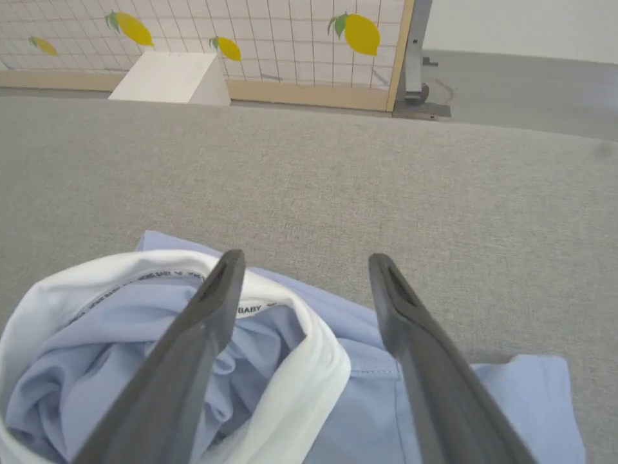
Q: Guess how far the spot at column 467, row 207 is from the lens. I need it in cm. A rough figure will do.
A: 28 cm
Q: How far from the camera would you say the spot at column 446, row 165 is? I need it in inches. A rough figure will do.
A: 12 in
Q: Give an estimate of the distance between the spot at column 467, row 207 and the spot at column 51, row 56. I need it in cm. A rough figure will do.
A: 126 cm
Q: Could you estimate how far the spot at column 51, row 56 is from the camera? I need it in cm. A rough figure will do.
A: 93 cm
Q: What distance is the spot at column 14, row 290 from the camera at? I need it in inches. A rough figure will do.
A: 10 in
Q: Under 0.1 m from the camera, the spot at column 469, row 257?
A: no
